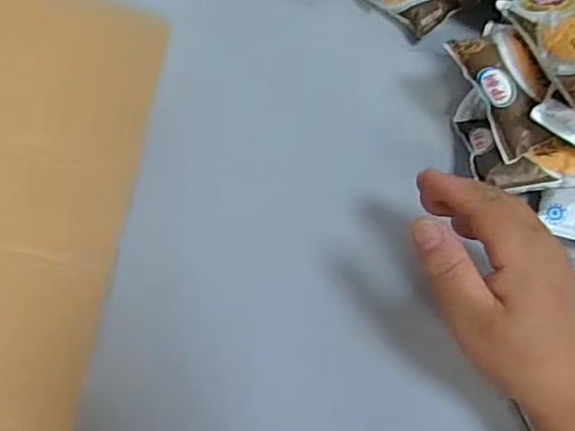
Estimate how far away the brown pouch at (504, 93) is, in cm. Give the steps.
Edges: (486, 25), (546, 140)
Physical size ≈ 9.0 cm
Size in the image = sqrt((546 - 486)^2 + (140 - 25)^2) = 130 px
Focal length ≈ 660 px
Depth = focal length * physical size / size in the image = 660 * 9.0 / 130 = 45.7 cm
